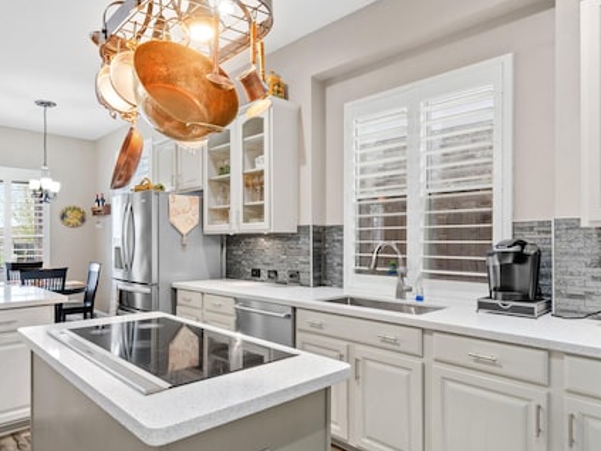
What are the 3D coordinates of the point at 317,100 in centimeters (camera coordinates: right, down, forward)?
(12, -100, 365)

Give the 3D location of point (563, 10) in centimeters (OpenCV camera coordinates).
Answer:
(127, -105, 238)

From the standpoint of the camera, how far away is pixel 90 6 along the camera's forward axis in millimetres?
2993

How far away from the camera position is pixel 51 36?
3.38 metres

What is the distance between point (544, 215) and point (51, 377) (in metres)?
2.52

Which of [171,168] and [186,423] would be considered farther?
[171,168]

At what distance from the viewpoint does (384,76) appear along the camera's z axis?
330 centimetres

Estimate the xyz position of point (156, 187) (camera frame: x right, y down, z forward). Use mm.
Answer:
(-1366, -361, 4074)

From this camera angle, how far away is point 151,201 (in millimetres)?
3730

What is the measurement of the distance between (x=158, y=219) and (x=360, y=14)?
2.24 m

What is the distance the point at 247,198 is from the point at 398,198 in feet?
4.19

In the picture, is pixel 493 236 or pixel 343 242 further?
pixel 343 242

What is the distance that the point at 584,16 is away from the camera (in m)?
2.05

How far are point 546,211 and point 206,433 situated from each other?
223 centimetres

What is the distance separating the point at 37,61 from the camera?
12.5 ft

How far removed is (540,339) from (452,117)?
151 cm

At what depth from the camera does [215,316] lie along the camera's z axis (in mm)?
3345

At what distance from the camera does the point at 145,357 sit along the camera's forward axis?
1.36m

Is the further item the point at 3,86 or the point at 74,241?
the point at 74,241

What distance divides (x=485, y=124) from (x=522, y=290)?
1.00m

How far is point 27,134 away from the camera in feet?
19.6

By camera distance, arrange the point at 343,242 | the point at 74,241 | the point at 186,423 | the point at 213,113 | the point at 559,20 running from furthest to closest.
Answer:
the point at 74,241 → the point at 343,242 → the point at 559,20 → the point at 213,113 → the point at 186,423

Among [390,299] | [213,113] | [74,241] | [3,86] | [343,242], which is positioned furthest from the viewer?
[74,241]
